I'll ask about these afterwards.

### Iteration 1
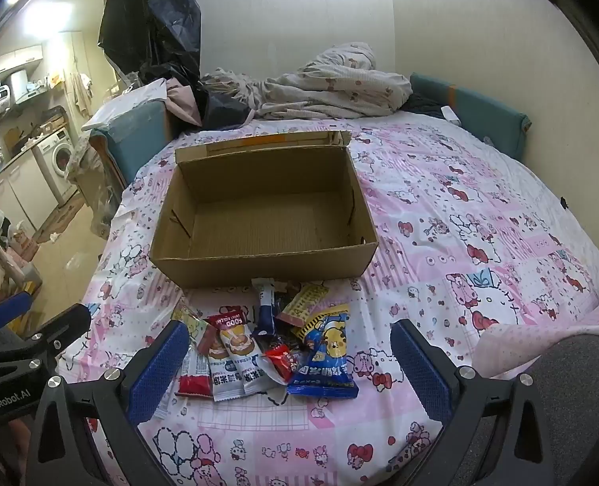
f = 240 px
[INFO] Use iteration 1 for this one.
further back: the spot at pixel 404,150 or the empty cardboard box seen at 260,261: spot at pixel 404,150
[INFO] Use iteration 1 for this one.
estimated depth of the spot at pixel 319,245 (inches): 15.1

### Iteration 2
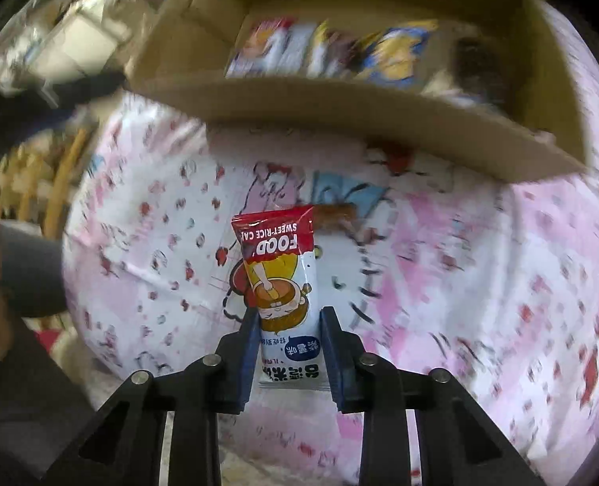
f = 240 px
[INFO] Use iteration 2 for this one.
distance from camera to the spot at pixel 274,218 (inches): 4.4

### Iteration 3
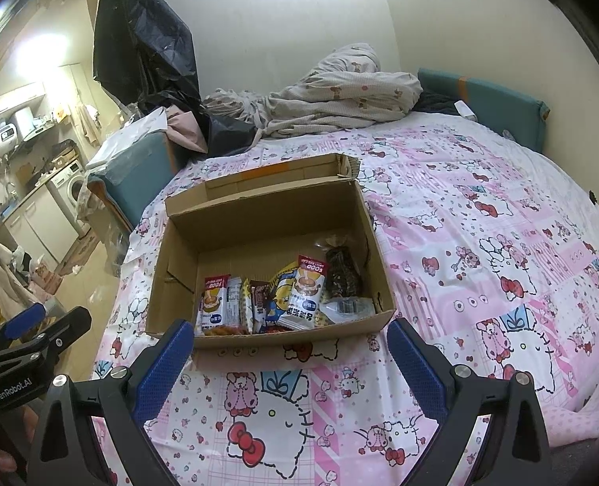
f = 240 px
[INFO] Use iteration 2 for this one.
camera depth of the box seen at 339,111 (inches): 4.9
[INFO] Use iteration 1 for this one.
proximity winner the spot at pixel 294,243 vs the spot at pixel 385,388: spot at pixel 385,388
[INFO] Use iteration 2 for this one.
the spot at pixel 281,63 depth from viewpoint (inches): 5.8
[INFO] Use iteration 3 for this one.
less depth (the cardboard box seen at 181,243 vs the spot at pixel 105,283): cardboard box seen at 181,243
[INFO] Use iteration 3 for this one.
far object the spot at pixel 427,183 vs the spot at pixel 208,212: spot at pixel 427,183
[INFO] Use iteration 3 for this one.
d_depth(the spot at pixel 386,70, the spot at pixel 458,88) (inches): 19.0
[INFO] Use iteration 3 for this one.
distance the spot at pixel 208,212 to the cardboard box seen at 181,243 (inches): 2.9
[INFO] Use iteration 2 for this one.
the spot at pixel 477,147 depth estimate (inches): 4.1
